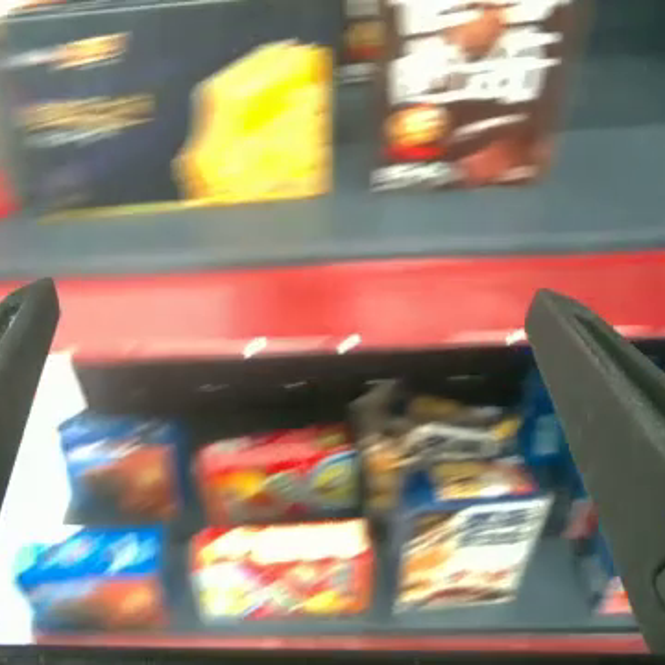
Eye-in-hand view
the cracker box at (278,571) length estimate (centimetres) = 16.2
